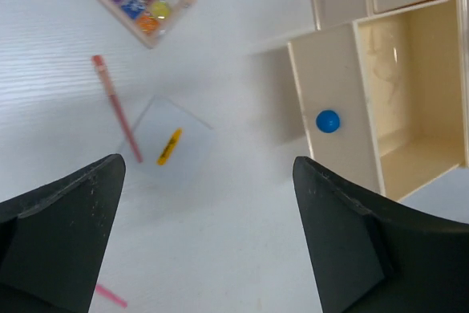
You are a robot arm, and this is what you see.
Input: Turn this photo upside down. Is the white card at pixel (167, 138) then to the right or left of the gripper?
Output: right
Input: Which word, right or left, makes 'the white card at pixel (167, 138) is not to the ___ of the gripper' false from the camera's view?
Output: left
